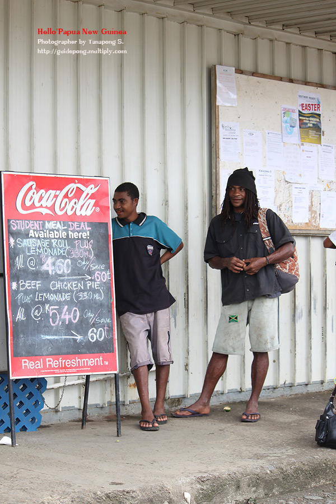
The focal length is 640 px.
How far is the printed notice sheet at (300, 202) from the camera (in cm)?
653.9
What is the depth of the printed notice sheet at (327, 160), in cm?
675.0
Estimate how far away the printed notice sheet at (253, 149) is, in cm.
627.3
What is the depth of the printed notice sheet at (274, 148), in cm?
641.4
